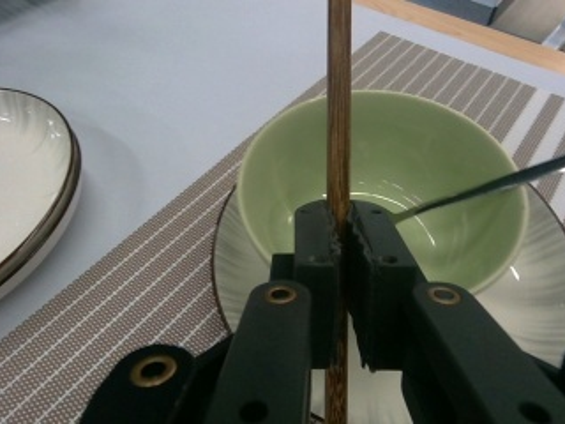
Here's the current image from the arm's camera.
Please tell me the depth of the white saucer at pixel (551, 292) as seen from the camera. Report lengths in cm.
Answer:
18.0
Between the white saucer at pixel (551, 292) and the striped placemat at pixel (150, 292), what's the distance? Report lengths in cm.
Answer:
20.8
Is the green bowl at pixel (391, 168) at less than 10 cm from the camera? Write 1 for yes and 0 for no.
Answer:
0
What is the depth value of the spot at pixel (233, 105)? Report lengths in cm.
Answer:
31.0
